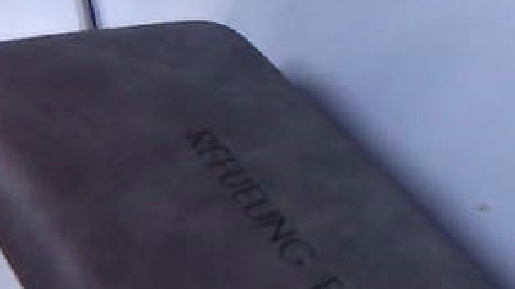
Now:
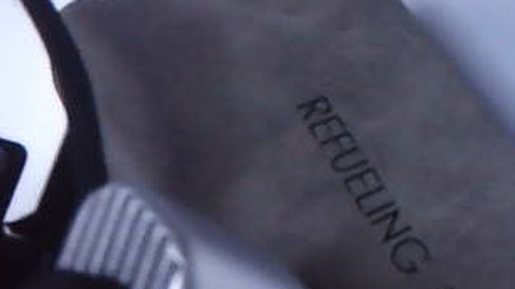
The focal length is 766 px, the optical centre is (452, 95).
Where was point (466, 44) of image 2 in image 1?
[368, 107]
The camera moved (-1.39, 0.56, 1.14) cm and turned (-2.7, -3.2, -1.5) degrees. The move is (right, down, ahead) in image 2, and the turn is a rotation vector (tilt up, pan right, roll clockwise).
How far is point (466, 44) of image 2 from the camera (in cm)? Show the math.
Match in image 1: (368, 107)
Lens distortion: small
Corrected for the turn = (368, 107) rotated by (2.7, 3.2, 1.5) degrees = (411, 69)
Shift in x = 411 - 466 = -55 px
Pixels from centre = 411 - 452 = -41 px
Depth = (focal length × move right - pixels from centre × move ahead) / shift = (766 × (-1.39) - (-41) × 1.14) / (-55) = (-1064.74 - (-46.74)) / (-55) = -1018 / (-55) = 18.5 cm
